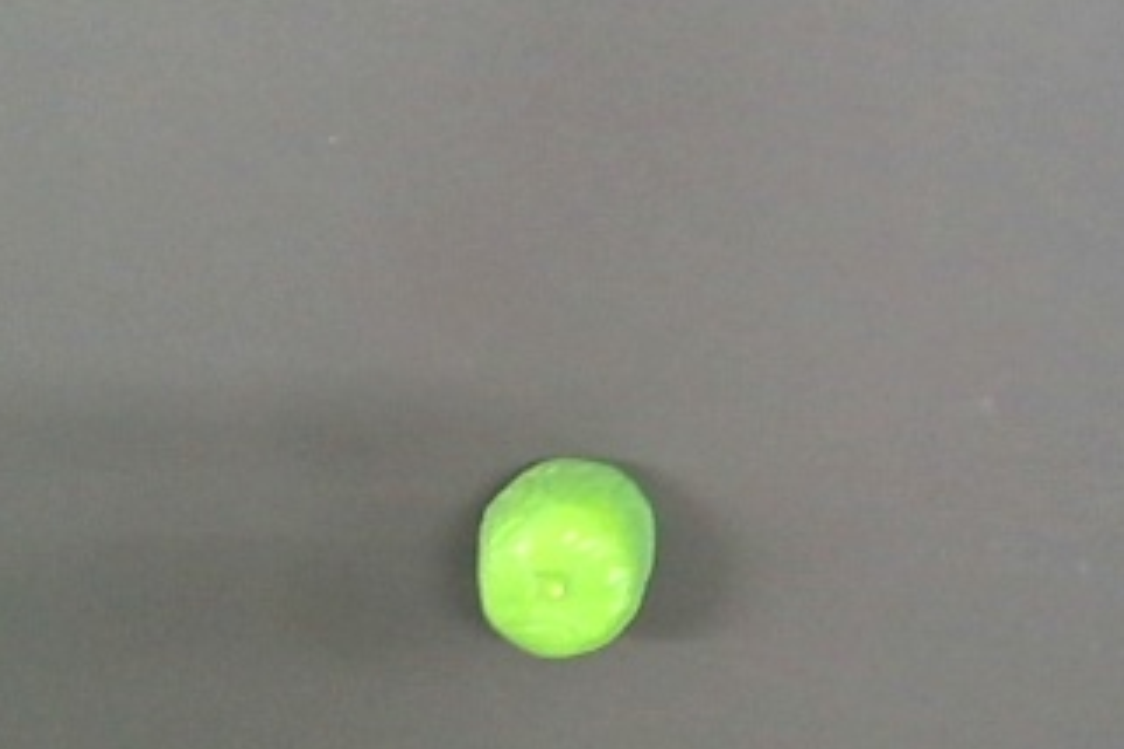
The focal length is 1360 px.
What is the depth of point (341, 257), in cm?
56.7
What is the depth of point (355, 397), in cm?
57.9
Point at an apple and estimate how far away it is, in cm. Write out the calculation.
Location: (565, 558)
Edge pixels: (567, 460), (567, 656)
Apparent size = 656 - 460 = 196 px
Physical size: about 7.9 cm
Depth = focal length * physical size / apparent size = 1360 * 7.9 / 196 = 54.8 cm
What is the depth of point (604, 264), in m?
0.565
